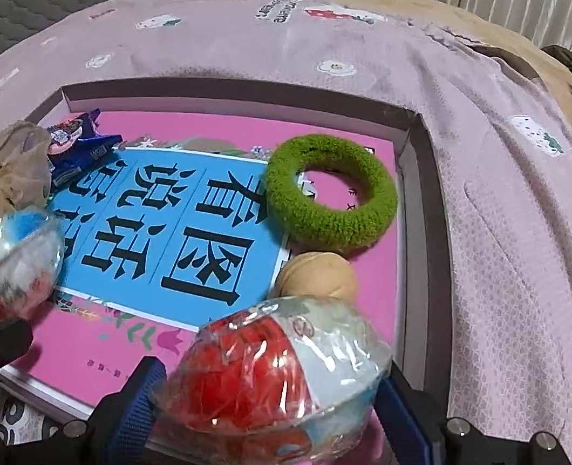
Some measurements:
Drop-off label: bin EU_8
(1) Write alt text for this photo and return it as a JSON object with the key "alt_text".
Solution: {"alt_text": "Green fuzzy ring, beige ball and plastic-wrapped items in a dark-rimmed box with a pink and blue printed base"}
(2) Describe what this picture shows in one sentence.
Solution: A shallow box with a pink and blue printed base holds a fuzzy green ring, a beige ball and several shiny wrapped items, with dark gripper parts along the lower edge of the view.
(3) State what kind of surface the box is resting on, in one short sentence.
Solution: The box rests on a pale pinkish-grey cloth with small printed pictures.
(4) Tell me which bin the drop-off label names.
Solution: Bin EU_8
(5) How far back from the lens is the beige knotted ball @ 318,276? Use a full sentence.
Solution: The camera depth at the beige knotted ball @ 318,276 is 12.4 cm.
